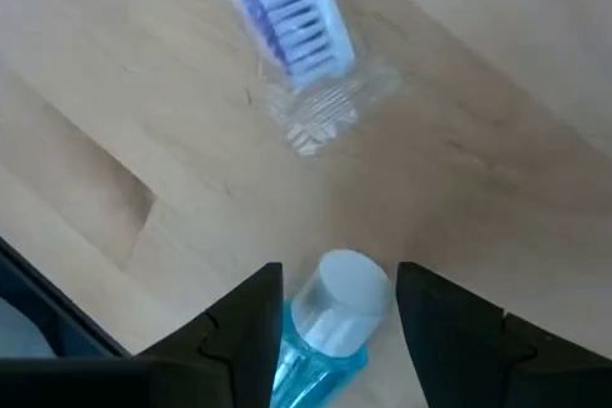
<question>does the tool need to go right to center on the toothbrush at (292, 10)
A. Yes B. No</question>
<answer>B.</answer>
